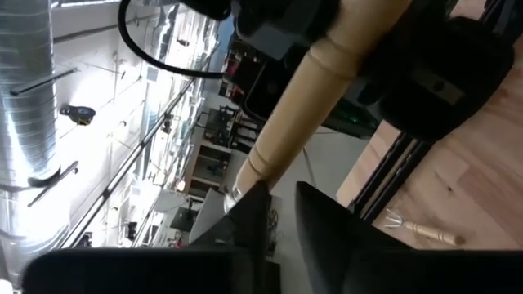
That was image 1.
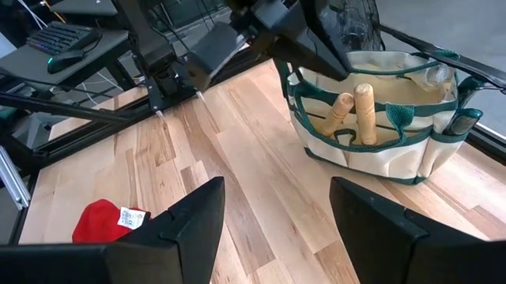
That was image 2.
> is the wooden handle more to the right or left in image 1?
Right
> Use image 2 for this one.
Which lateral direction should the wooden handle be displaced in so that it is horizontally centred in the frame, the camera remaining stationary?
Left
